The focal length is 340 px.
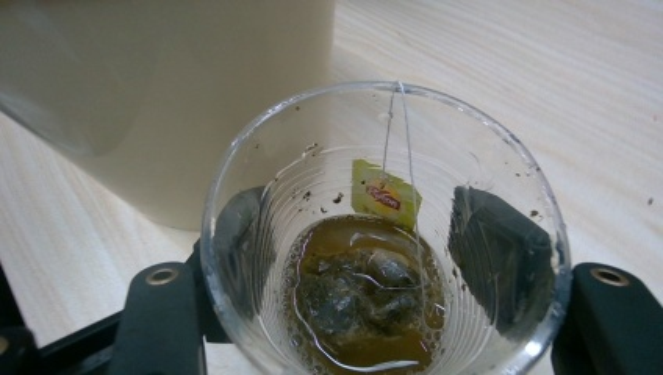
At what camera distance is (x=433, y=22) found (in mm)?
285

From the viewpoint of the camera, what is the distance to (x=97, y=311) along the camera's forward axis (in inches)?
6.22

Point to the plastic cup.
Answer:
(382, 235)

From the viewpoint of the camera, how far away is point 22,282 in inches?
6.56

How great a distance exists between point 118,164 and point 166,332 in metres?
0.095

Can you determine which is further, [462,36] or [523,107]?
[462,36]

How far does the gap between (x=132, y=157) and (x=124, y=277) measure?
3.05 inches

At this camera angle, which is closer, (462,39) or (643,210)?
(643,210)

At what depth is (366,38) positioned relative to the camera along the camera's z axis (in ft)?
0.899

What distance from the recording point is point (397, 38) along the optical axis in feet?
0.897

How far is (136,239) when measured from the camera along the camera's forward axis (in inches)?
7.00

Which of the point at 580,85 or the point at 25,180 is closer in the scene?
the point at 25,180

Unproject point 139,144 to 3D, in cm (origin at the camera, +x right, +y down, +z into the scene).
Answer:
(-6.5, -1.5, 11.6)

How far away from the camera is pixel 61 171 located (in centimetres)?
20.4

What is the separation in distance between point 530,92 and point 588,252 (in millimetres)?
118

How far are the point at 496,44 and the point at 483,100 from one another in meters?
0.069

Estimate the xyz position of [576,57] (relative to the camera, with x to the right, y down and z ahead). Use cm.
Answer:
(18.7, -9.9, 25.7)

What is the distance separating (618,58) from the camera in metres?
0.255
